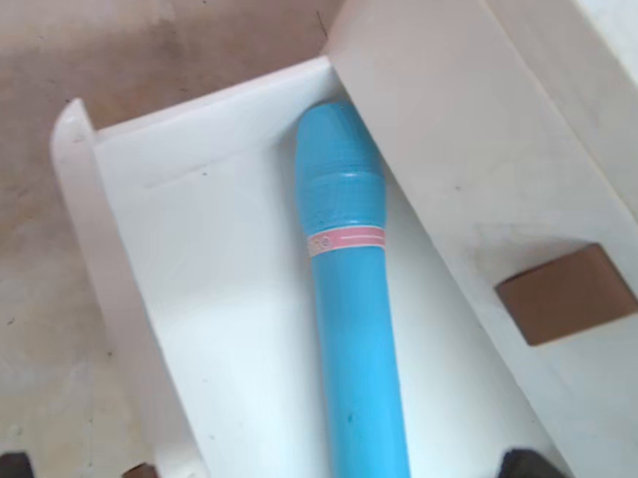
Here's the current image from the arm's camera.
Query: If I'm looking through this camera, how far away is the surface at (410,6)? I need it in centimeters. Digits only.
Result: 16.3
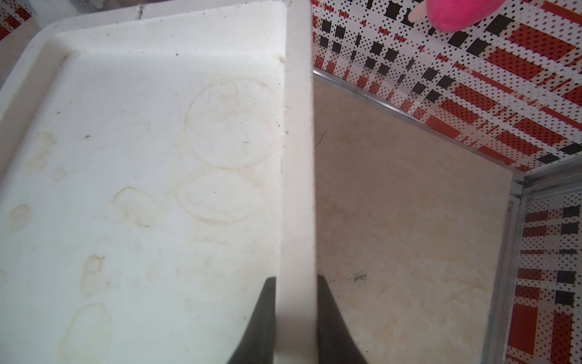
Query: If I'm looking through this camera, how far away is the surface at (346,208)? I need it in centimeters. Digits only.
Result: 37.9
